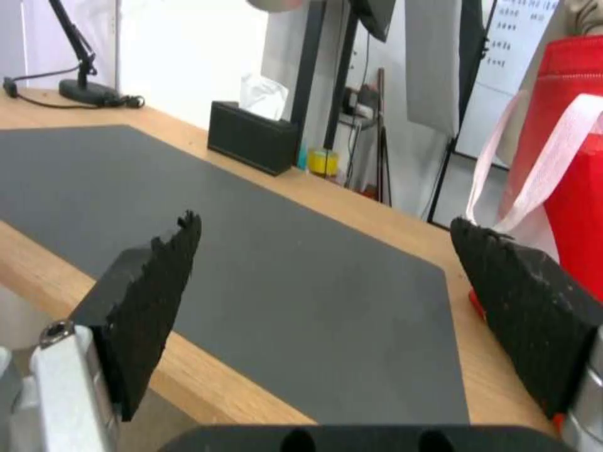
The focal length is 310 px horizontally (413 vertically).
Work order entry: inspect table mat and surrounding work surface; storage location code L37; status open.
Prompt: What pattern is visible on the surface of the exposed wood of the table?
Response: A light wood grain

Prompt: Report the depth value at the dark grey mat seen at (252, 251). I need it in centimetres. Tell me briefly.
Response: Its depth is about 45.4 cm.

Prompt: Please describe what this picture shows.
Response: The picture shows a wooden table with a dark grey mat, a black tissue box and a red bag, viewed from between two black gripper fingers.

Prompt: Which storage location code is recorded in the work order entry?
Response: L37

Prompt: Estimate the camera's range to the spot at pixel (133, 27). I need it in centimetres. Tell me briefly.
Response: I'd estimate 102.4 cm.

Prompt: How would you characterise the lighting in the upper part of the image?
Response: It is bright, with a white area near the top that appears overexposed.

